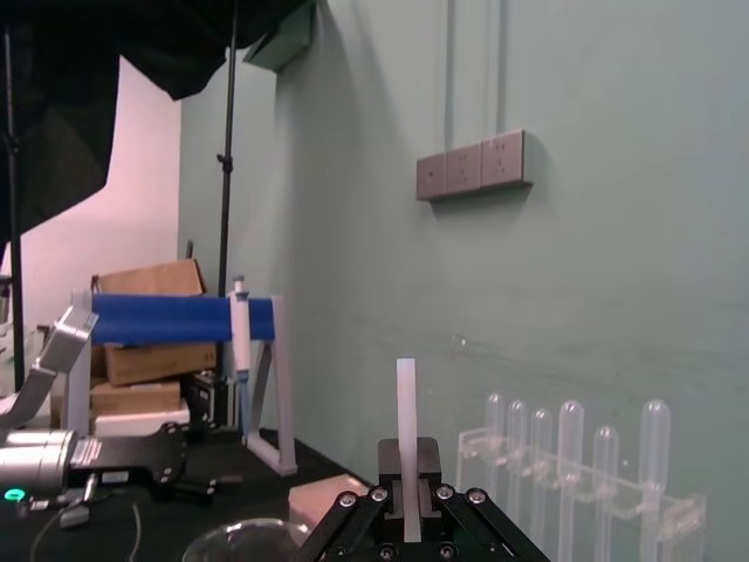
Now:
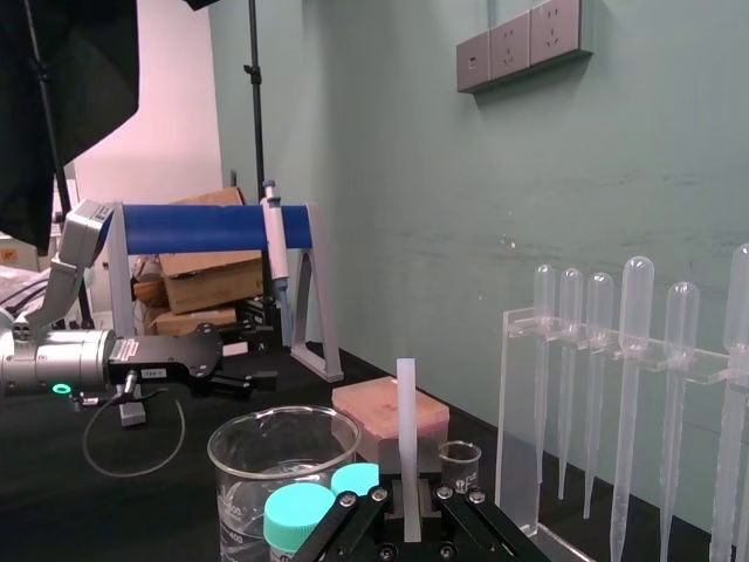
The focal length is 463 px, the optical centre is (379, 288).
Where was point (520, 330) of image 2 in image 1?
[473, 452]
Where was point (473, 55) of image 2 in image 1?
[431, 170]
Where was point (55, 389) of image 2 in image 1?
[7, 495]
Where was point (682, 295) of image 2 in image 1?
[606, 439]
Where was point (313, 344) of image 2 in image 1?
[266, 432]
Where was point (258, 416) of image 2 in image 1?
[227, 529]
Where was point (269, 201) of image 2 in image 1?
[237, 296]
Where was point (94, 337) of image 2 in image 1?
[57, 439]
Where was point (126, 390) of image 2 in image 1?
[86, 496]
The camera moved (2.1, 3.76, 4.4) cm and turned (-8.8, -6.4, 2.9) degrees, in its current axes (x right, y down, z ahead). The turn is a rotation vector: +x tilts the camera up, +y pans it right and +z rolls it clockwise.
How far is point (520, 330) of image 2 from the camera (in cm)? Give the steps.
In image 1: (473, 452)
Lens distortion: small
With the camera's turn undone = (473, 452) rotated by (8.8, 6.4, -2.9) degrees = (530, 373)
Parallax in y = 373 - 330 = 43 px
Pixels from centre = 373 - 288 = 85 px
Depth = (focal length * move down - pixels from centre * move ahead) / parallax = (463 * 3.76 - 85 * 4.4) / 43 = (1740.88 - 374) / 43 = 1366.88 / 43 = 31.8 cm
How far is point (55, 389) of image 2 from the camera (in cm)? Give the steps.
In image 1: (7, 495)
Lens distortion: small
With the camera's turn undone = (7, 495) rotated by (8.8, 6.4, -2.9) degrees = (110, 418)
Parallax in x = 110 - 55 = 55 px
Pixels from centre = 110 - 379 = -269 px
Depth = (focal length * move right - pixels from centre * move ahead) / parallax = (463 * 2.1 - (-269) * 4.4) / 55 = (972.3 - (-1183.6)) / 55 = 2155.9 / 55 = 39.2 cm
